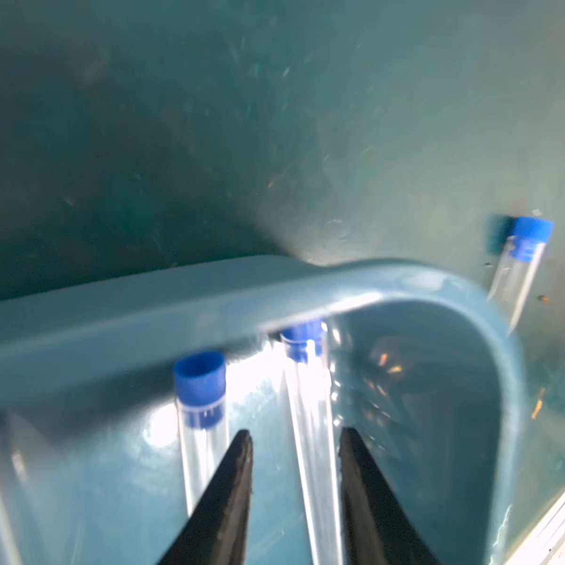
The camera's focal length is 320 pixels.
**Question:** If the camera image were flipped horizontally, on which side of the blue cap at <199, 373> would the test tube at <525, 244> appear, left or right?
**Answer:** left

**Question:** To shift a zoomed-in viewing window from the blue cap at <199, 373> over to the test tube, would the window move left or right?
**Answer:** right

